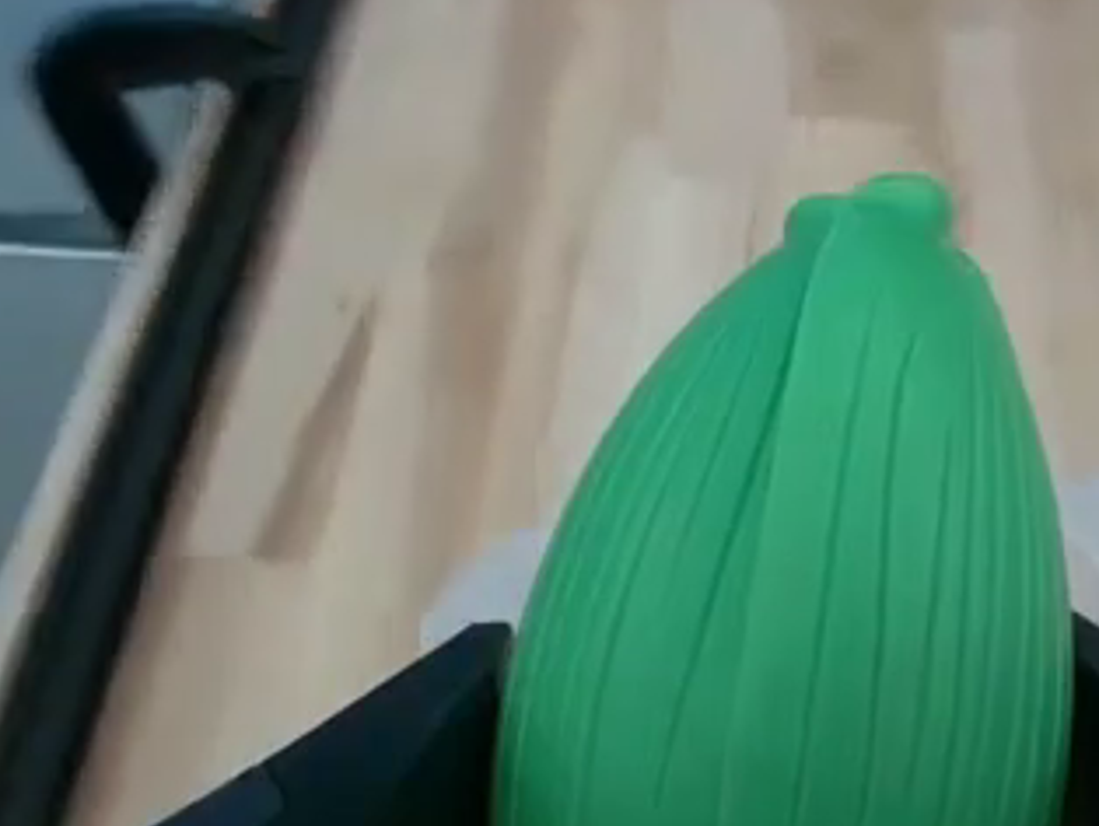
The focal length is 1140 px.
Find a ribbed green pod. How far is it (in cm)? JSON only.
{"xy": [792, 670], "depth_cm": 7.4}
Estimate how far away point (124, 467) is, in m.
0.349
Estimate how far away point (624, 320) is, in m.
0.381
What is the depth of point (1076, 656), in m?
0.093
